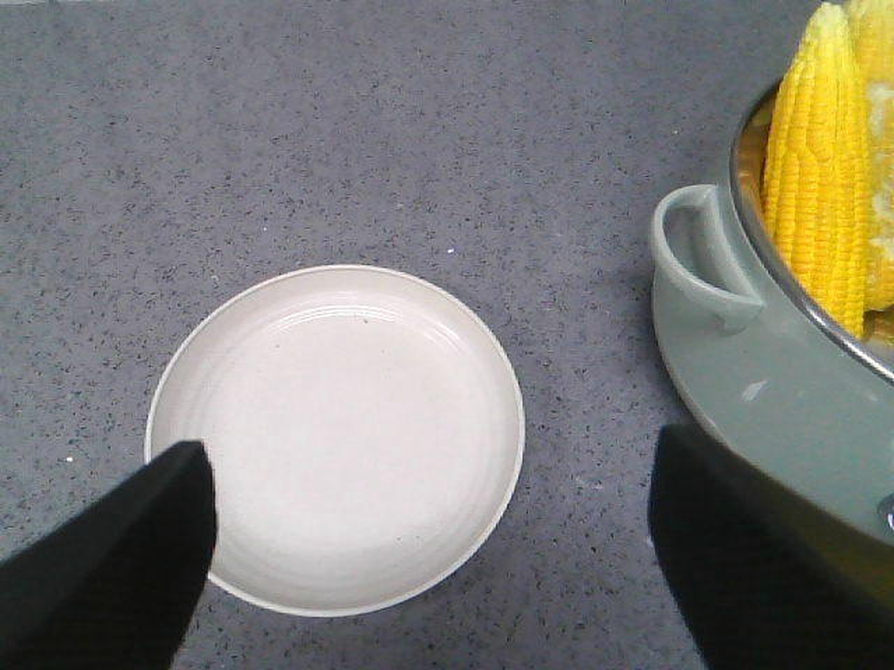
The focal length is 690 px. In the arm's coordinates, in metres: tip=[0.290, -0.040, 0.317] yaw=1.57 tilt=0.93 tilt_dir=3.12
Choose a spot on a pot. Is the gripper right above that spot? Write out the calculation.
Pot: pixel (760, 378)
Going straight down, the gripper lands at: (403, 643)
Offset right in the image ≈ 0.156 m
Offset up in the image ≈ 0.100 m
Image right, in the arm's axes = (cos(yaw), sin(yaw)) = (cos(1.57), sin(1.57)) = (0.001, 1.000)
Image up, in the arm's axes = (-sin(yaw), cos(yaw)) = (-1.000, 0.001)
Move = offset right × image right + offset up × image up = 0.156 × (0.001, 1.000) + 0.100 × (-1.000, 0.001) = (-0.100, 0.156) m
New position = tip + move = (0.290, -0.040) + (-0.100, 0.156) = (0.190, 0.116) m
Length of the move = √((-0.100)² + 0.156²) = 0.185 m
Lined up (within 0.02 m)? 0.185 ≥ 0.02, so no
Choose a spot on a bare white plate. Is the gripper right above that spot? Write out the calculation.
Bare white plate: pixel (335, 420)
Going straight down, the gripper lands at: (403, 643)
Offset right in the image ≈ -0.040 m
Offset up in the image ≈ 0.109 m
Image right, in the arm's axes = (cos(yaw), sin(yaw)) = (cos(1.57), sin(1.57)) = (0.001, 1.000)
Image up, in the arm's axes = (-sin(yaw), cos(yaw)) = (-1.000, 0.001)
Move = offset right × image right + offset up × image up = -0.040 × (0.001, 1.000) + 0.109 × (-1.000, 0.001) = (-0.109, -0.040) m
New position = tip + move = (0.290, -0.040) + (-0.109, -0.040) = (0.181, -0.080) m
Length of the move = √((-0.109)² + (-0.040)²) = 0.116 m
Lined up (within 0.02 m)? 0.116 ≥ 0.02, so no
